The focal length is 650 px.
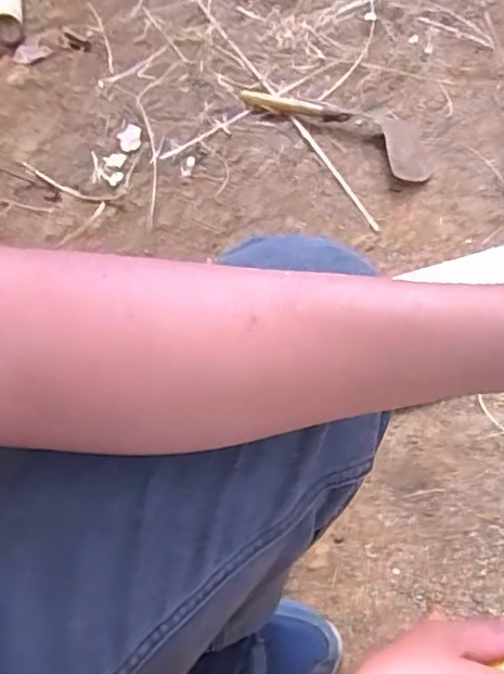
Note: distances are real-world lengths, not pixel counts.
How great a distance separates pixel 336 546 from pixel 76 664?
0.423 metres

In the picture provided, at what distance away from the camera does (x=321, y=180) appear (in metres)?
1.135

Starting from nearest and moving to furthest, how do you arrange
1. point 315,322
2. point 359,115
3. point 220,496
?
point 315,322
point 220,496
point 359,115

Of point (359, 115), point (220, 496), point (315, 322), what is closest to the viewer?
point (315, 322)

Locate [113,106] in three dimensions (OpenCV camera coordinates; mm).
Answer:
(-249, -422, 1313)

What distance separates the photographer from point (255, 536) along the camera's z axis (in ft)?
1.124

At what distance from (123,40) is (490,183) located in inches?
34.29

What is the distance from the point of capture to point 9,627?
0.348m

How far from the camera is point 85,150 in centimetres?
123.6

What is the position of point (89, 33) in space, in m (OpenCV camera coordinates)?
(-0.334, -0.639, 1.524)

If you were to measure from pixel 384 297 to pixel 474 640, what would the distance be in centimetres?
18.1

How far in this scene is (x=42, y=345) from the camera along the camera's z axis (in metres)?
0.286

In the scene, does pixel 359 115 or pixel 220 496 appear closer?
pixel 220 496

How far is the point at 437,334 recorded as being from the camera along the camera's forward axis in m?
0.250

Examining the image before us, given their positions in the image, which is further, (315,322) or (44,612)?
(44,612)

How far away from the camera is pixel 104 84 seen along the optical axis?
136.2 centimetres

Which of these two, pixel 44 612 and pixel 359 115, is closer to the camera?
pixel 44 612

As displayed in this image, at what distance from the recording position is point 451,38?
4.577 feet

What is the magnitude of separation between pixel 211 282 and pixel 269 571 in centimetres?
17.8

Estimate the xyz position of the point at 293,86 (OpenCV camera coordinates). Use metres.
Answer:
(0.089, -0.477, 1.312)

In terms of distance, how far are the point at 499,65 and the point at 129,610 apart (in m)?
1.281

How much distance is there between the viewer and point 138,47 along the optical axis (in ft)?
4.884

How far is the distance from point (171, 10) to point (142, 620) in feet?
4.901
